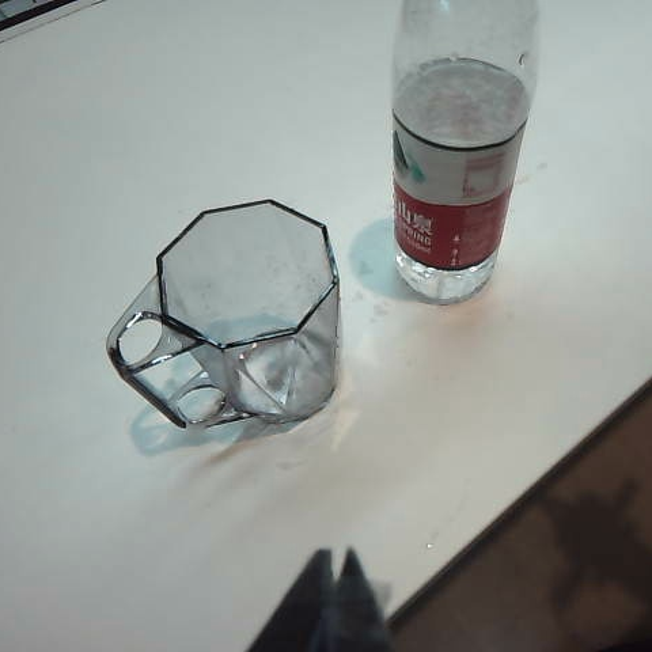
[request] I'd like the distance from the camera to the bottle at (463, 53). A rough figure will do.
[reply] Approximately 259 millimeters
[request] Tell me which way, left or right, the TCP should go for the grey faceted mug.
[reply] Left
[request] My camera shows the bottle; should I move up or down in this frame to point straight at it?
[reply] Up
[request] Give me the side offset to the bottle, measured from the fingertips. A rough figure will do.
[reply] Right: 36 millimeters
